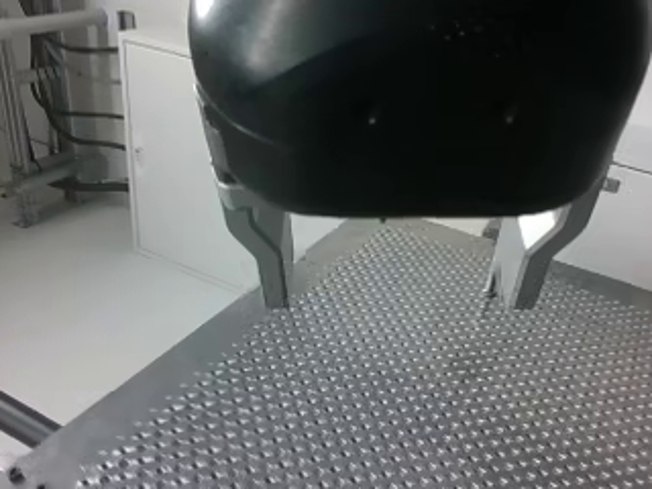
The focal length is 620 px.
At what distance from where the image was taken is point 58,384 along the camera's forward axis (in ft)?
5.14

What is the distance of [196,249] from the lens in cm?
196.0

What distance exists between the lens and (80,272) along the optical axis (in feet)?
6.57

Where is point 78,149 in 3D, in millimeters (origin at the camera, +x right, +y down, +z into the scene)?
(-892, -341, 2299)

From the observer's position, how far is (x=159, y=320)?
1.82m

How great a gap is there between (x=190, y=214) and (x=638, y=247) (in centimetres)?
124.3

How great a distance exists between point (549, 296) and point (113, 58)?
175.3 centimetres

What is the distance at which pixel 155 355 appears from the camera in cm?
169.1

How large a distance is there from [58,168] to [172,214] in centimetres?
58.7

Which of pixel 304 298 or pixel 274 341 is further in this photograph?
pixel 304 298

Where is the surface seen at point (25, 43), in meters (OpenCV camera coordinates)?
(-1.017, -0.680, 2.177)

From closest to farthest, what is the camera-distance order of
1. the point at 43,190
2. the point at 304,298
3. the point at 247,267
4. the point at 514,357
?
the point at 514,357 < the point at 304,298 < the point at 247,267 < the point at 43,190

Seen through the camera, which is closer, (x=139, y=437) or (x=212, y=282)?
(x=139, y=437)

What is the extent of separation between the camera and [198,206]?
187.2 cm

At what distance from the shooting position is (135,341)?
1.74 metres

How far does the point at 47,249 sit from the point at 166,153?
0.60m

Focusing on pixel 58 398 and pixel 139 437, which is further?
pixel 58 398

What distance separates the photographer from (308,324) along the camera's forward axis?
709 mm

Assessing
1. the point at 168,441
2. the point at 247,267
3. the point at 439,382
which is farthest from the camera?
the point at 247,267

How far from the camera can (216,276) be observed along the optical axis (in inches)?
77.46

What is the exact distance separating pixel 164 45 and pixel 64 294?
31.17 inches

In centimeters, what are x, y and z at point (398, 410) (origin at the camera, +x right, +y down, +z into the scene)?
(7.1, 16.3, 60.1)

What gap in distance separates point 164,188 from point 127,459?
4.808ft
